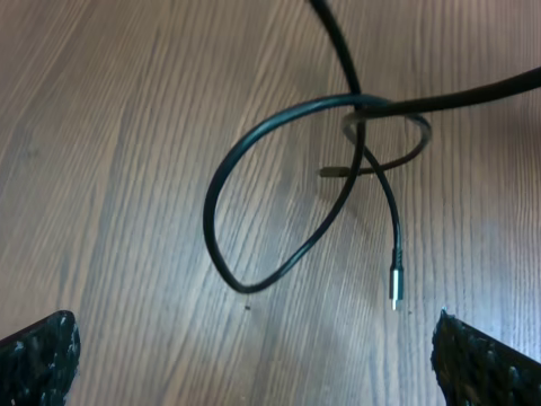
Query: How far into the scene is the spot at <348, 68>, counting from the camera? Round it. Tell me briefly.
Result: Roughly 40 centimeters.
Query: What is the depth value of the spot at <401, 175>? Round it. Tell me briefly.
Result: 36 centimeters or so.
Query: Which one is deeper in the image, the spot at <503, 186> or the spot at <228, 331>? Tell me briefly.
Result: The spot at <503, 186>, by depth.
